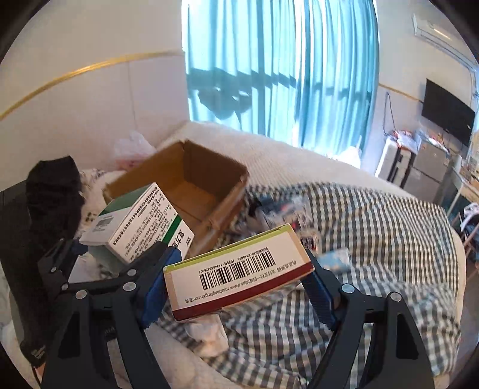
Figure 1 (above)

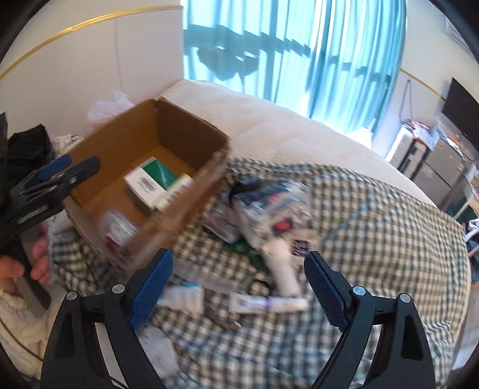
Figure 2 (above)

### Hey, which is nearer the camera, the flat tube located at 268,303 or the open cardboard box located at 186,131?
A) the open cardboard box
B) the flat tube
B

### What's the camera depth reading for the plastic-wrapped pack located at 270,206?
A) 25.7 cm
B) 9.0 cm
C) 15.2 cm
A

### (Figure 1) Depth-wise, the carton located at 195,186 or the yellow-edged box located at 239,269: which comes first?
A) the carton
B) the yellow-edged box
B

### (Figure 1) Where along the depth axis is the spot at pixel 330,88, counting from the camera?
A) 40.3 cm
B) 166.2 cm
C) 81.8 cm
B

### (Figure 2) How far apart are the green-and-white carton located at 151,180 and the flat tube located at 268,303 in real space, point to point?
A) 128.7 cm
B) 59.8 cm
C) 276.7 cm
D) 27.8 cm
D

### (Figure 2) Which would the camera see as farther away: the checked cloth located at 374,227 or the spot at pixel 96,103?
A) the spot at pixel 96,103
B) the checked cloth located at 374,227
A

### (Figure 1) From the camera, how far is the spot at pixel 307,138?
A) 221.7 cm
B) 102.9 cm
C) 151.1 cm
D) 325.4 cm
A

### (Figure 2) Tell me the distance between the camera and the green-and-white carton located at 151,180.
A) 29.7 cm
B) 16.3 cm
A

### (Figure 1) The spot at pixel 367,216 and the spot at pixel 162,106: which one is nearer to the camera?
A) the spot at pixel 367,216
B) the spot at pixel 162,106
A

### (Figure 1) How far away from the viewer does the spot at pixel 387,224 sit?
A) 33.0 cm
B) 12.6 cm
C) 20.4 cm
A

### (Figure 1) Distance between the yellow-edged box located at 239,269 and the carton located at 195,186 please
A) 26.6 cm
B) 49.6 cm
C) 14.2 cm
B

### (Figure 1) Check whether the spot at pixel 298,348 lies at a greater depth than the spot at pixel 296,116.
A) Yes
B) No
B

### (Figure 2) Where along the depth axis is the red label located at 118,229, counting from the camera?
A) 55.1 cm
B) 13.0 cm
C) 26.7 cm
C

